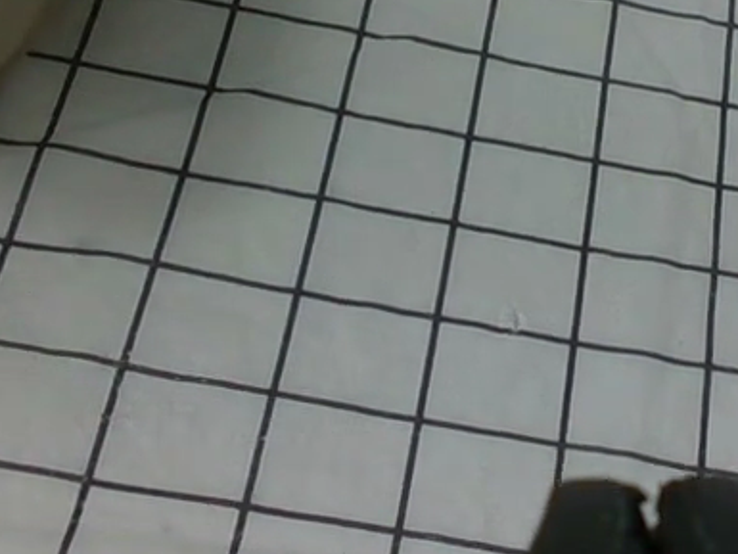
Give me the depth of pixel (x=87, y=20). Around 25.6in
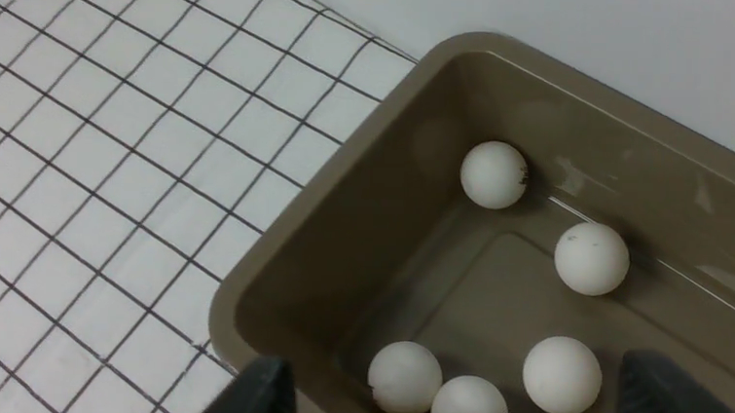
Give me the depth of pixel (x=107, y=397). Around 21.2in
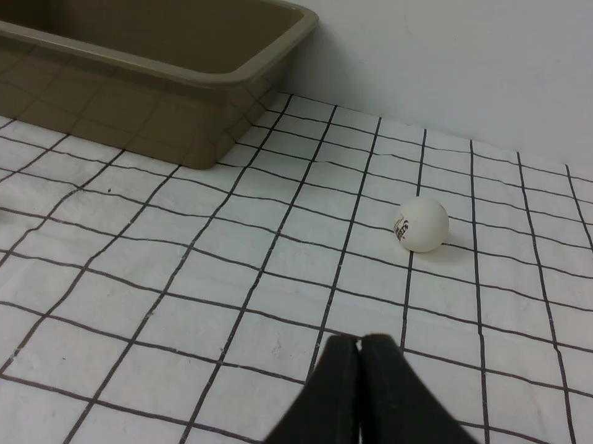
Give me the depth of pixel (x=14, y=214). Around 14.9in
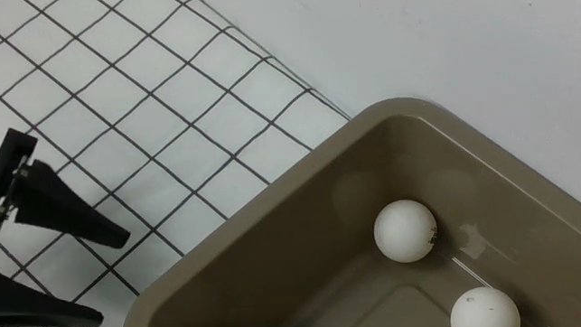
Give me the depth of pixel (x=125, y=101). Around 25.6in
